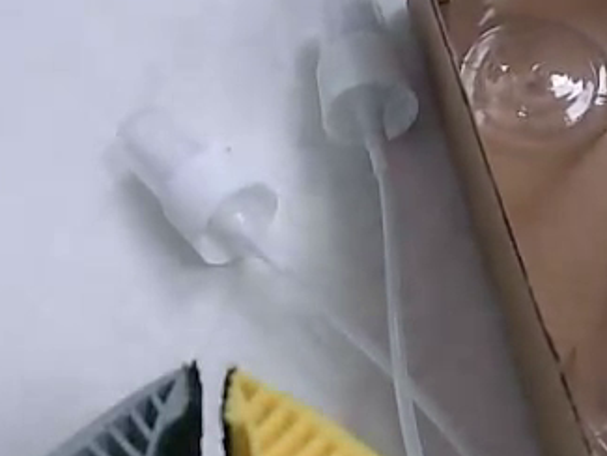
I want to know how far the box at [514, 277] is from the camera. [cm] Return JSON.
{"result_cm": 15.3}
hey which is further back, the spot at pixel [90, 301] or the spot at pixel [200, 2]
Return JSON.
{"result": "spot at pixel [200, 2]"}
In this picture, how far from the camera is the spot at pixel [309, 21]? [cm] Return JSON.
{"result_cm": 23.8}
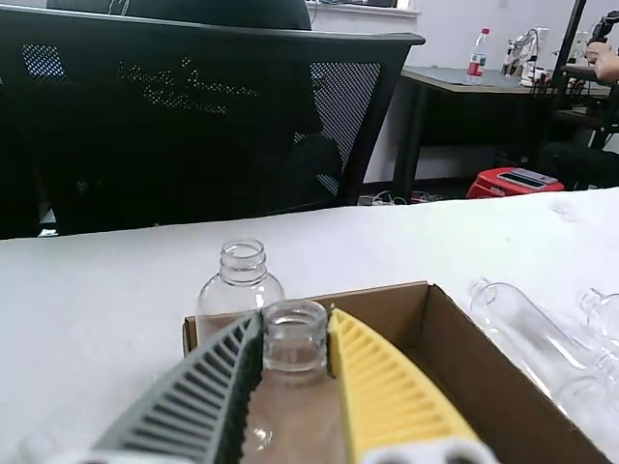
I want to know how far the black chair at [193, 106] is from the camera. [cm] Return JSON.
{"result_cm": 51.9}
hey which is further back, the spot at pixel [49, 252] or the spot at pixel [457, 187]
Return JSON.
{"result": "spot at pixel [457, 187]"}
In this picture, how far from the camera is the spot at pixel [594, 152]? [cm] Return JSON.
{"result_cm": 168.0}
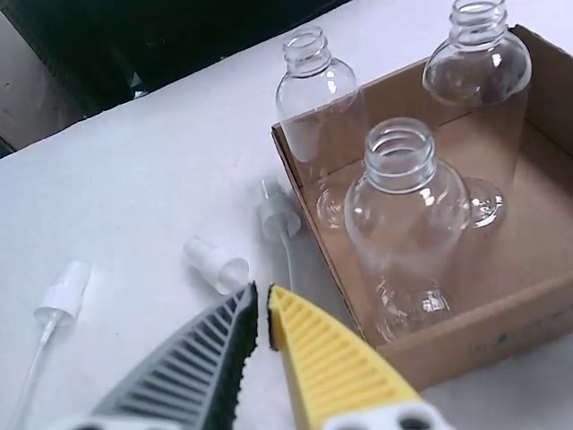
I want to know how far the box at [466, 331] is from the camera. [cm] Return JSON.
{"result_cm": 13.7}
hey which is further back, the spot at pixel [420, 382] or the spot at pixel [122, 284]
Return JSON.
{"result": "spot at pixel [122, 284]"}
In this picture, how far from the camera is the spot at pixel [367, 226]? [cm] Return JSON.
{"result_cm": 13.1}
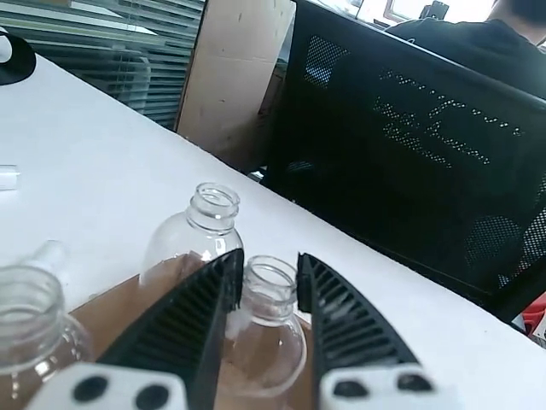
I want to know how far the spot at pixel [185, 164] is from the camera. [cm] Return JSON.
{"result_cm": 41.9}
hey which is further back, the spot at pixel [403, 197] or the spot at pixel [235, 112]
Return JSON.
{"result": "spot at pixel [235, 112]"}
In this picture, how far from the camera is the spot at pixel [502, 225]? [cm] Return JSON.
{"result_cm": 51.2}
